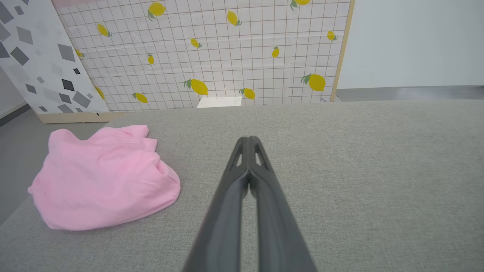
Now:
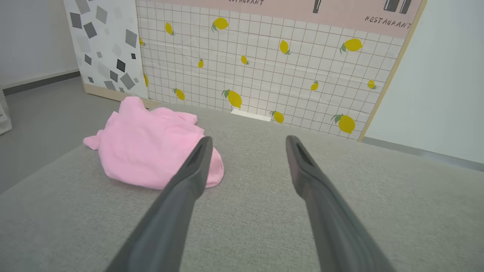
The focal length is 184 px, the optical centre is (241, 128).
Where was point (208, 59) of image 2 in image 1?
[156, 52]
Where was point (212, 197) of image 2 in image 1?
[171, 217]
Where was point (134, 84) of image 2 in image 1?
[90, 100]
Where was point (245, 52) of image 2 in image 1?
[194, 34]
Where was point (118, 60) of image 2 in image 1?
[63, 80]
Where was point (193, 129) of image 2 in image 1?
[141, 144]
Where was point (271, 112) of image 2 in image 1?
[241, 91]
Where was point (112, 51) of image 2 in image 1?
[53, 72]
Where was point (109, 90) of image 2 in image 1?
[66, 114]
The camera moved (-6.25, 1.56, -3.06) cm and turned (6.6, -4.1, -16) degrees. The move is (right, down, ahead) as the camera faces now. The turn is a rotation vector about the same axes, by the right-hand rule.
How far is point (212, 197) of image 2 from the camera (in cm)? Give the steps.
Same point in image 1: (171, 217)
Lens distortion: small
Without the rotation = (171, 217) rotated by (-6.6, 4.1, 16) degrees = (157, 219)
Shift in x = 157 − 212 = -55 px
Pixels from centre = 157 − 241 = -84 px
Depth = (focal length × move right − pixels from centre × move ahead) ÷ shift = (184 × (-6.25) − (-84) × (-3.06)) ÷ (-55) = (-1150 − 257.04) ÷ (-55) = -1407.04 ÷ (-55) = 25.6 cm
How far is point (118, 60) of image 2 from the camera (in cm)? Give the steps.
Same point in image 1: (63, 80)
Lens distortion: too large to triangulate
Depth by eye ≈ 111.1 cm
